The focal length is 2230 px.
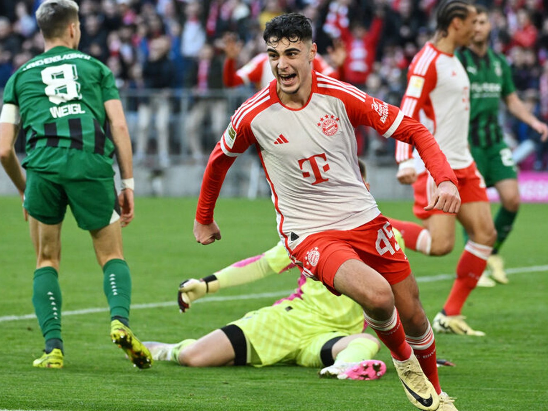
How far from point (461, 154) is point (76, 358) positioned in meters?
4.20

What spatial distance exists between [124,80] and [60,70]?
1344 inches

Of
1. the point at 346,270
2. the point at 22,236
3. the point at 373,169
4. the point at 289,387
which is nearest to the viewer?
the point at 346,270

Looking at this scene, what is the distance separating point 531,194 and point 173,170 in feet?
24.8

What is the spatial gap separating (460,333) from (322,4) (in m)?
33.6

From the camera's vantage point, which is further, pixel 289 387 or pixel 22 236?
pixel 22 236

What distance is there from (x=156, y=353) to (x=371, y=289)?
168 inches

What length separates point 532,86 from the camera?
44.7 metres

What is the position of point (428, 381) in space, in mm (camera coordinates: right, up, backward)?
(766, -875, -11111)

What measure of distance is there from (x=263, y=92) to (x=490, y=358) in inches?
156

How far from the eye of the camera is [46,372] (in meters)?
13.2

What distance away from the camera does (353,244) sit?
1125 centimetres

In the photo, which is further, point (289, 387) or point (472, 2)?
point (472, 2)

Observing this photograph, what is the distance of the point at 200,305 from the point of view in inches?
773

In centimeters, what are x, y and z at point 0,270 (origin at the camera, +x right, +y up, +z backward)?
(-287, -68, -2349)

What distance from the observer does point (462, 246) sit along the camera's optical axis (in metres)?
29.6

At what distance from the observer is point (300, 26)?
1124 centimetres

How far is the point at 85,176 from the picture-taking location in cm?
1371

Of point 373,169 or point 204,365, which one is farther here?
point 373,169

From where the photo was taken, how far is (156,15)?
5065cm

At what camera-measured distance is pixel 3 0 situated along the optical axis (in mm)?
54995

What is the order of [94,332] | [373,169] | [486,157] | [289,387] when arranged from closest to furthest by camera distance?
[289,387] → [94,332] → [486,157] → [373,169]

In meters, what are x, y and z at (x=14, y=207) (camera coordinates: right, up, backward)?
(-4.54, -0.04, -39.16)
